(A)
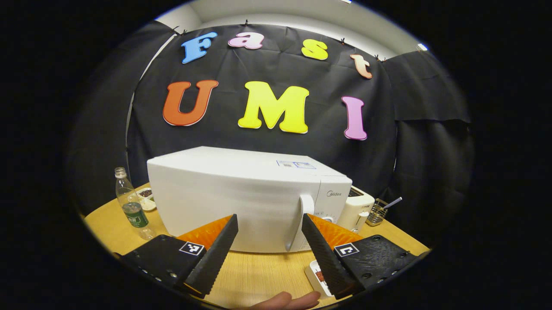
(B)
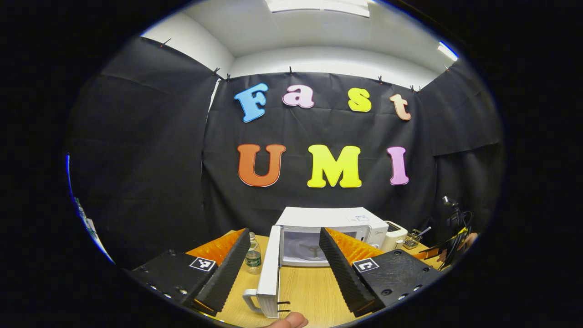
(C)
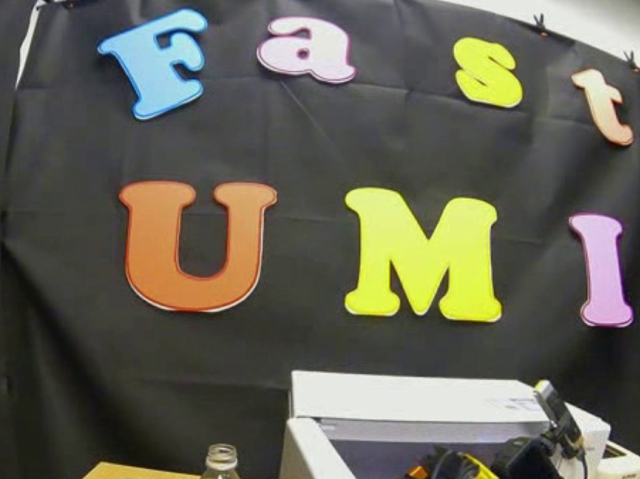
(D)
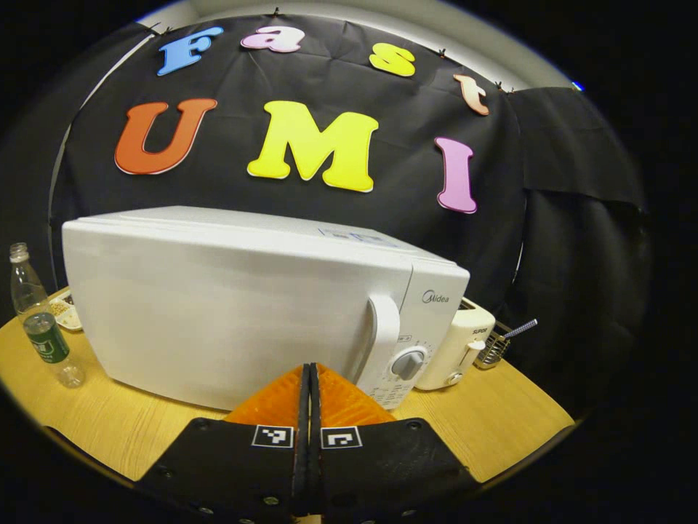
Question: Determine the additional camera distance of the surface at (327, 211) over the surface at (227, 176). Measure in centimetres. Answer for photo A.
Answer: Around 3 cm, I think.

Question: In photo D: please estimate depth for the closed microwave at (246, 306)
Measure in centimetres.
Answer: I'd estimate 15 cm.

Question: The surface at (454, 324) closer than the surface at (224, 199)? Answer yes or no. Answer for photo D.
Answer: Yes.

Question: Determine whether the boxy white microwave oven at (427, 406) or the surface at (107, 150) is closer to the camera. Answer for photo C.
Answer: The boxy white microwave oven at (427, 406) is closest.

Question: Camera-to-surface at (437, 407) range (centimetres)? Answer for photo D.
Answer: The camera is 28 cm from the surface at (437, 407).

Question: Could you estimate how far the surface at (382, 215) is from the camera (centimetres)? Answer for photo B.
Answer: The camera is 75 cm from the surface at (382, 215).

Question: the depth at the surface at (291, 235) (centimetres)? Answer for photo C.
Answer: Estimated at 90 cm.

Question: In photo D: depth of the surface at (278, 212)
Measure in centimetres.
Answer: 56 cm.

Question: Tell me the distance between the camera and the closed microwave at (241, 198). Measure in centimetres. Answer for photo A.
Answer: Roughly 20 cm from the viewpoint.

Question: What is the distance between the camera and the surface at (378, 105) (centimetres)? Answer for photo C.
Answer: Roughly 98 cm from the viewpoint.

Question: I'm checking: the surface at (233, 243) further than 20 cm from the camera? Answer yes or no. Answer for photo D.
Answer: No.

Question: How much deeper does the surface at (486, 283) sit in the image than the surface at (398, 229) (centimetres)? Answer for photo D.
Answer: The surface at (486, 283) is farther by 12 cm.

